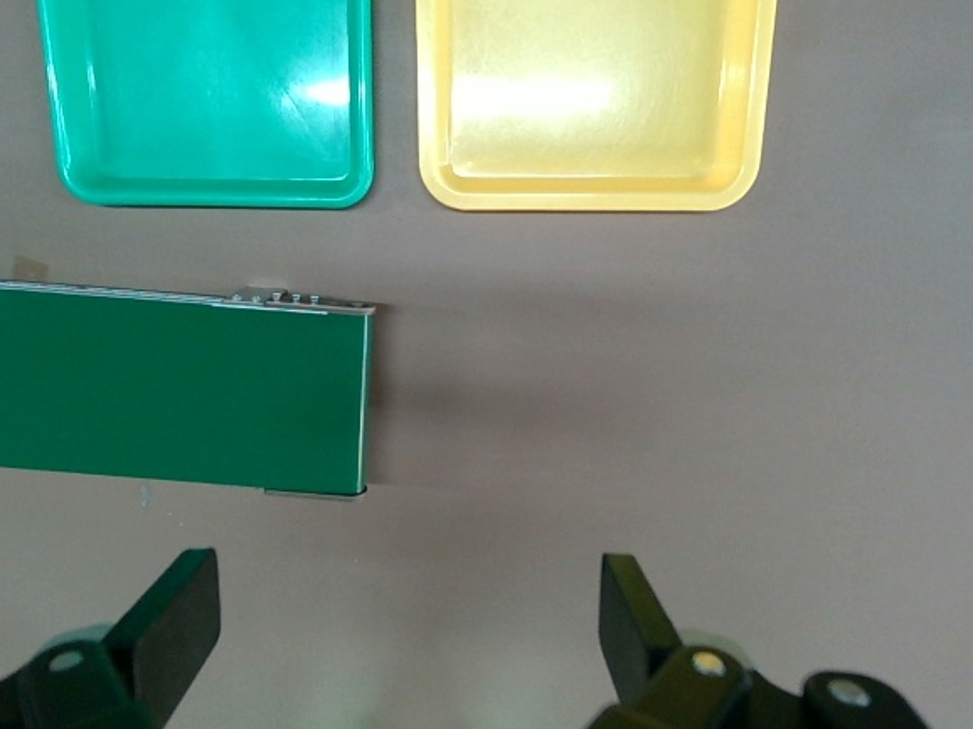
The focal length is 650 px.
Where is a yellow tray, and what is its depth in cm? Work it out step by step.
Location: (595, 56)
Edges: (420, 68), (768, 68)
Span in the image = 768 - 420 = 348 px
Physical span ~ 26.4 cm
Distance = focal length * physical span / span in the image = 650 * 26.4 / 348 = 49.3 cm
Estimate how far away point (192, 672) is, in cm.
13.7
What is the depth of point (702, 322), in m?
0.56
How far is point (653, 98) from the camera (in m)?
0.52
